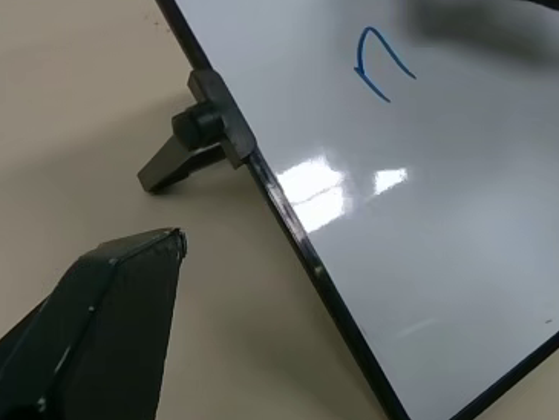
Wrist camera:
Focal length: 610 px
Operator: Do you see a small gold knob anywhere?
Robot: no
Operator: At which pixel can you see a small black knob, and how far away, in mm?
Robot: (193, 132), 192 millimeters
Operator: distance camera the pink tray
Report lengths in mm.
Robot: pink tray not found
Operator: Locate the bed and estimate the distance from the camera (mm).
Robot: no bed visible
